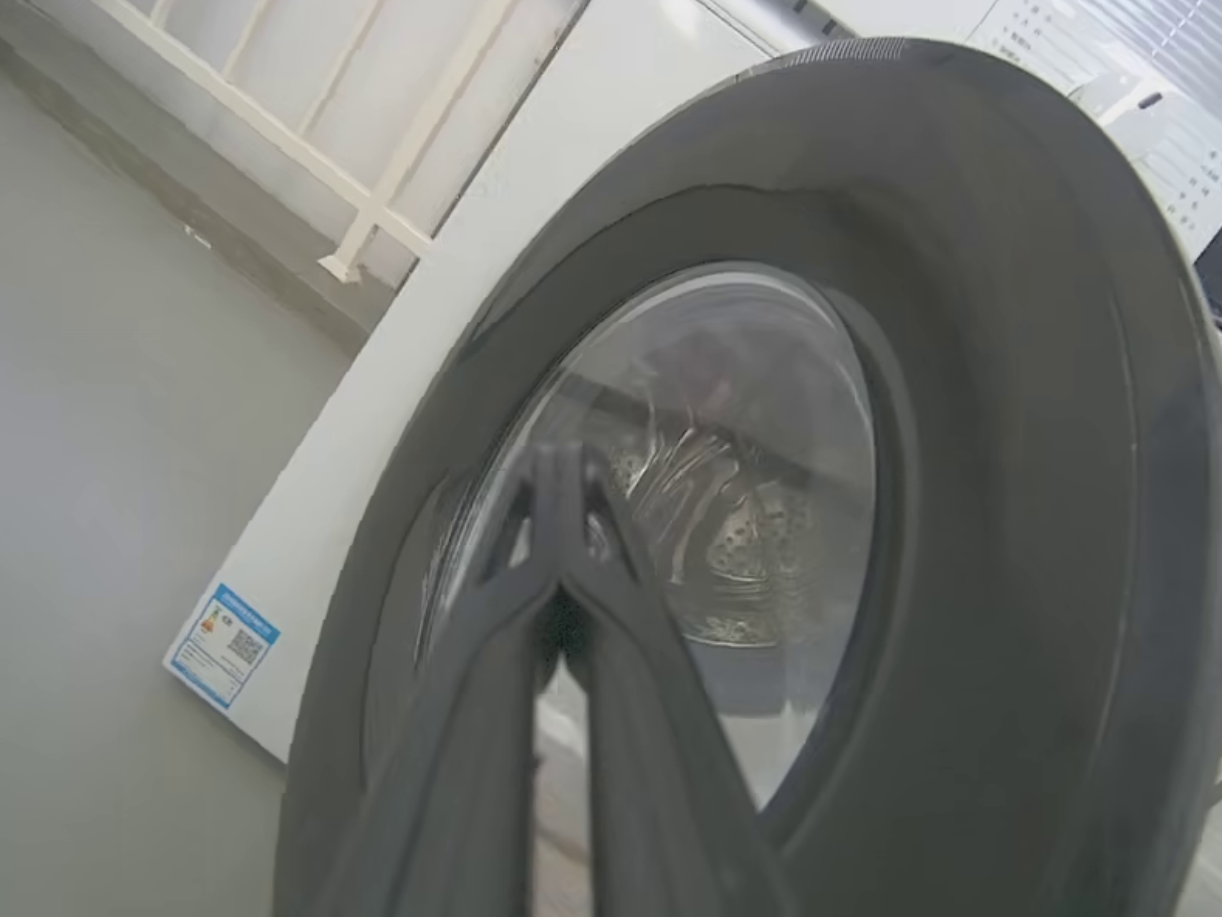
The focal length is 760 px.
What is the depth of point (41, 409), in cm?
90.3
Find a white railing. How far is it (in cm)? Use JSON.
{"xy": [279, 133], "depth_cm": 157.8}
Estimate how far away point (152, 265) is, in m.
1.348
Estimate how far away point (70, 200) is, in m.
1.351
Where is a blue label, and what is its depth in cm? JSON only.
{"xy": [223, 646], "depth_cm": 67.9}
